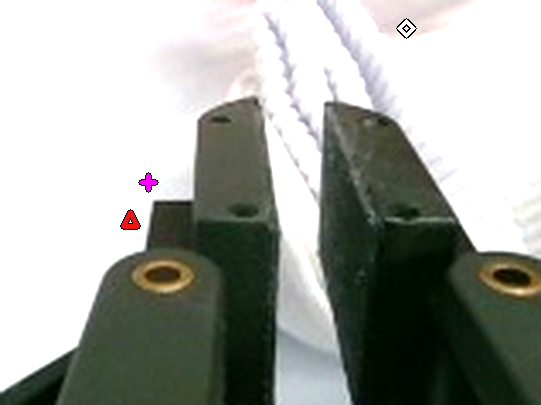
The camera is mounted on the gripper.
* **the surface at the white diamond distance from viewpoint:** 225 mm.
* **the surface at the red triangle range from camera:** 147 mm.
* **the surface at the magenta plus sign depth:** 153 mm.
